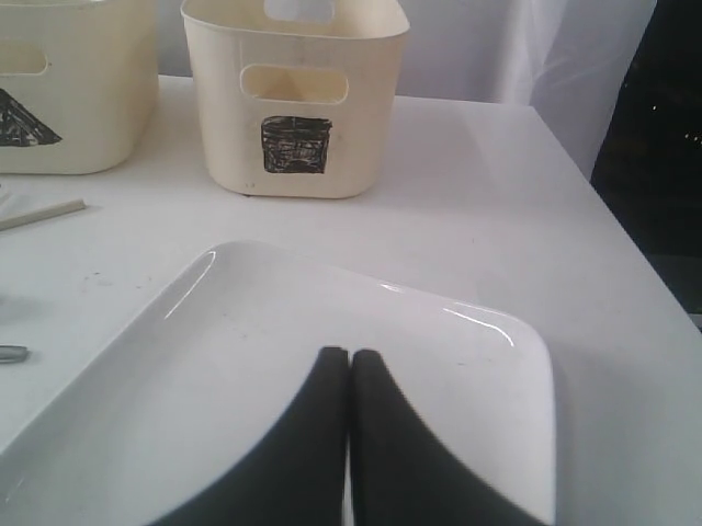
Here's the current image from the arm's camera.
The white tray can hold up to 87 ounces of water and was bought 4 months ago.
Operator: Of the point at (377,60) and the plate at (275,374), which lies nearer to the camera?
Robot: The plate at (275,374).
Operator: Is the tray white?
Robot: Yes, it is white
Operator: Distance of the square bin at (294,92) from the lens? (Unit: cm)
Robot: 57.0 centimetres.
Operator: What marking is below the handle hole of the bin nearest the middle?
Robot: A dark, scratchy rectangular patch
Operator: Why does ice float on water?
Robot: Ice floats because it is less dense than liquid water.
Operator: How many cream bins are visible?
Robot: Two
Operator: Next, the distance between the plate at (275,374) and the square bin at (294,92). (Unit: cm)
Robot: 34.2 centimetres.
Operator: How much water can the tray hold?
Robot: The white tray can hold up to 87 ounces of water.
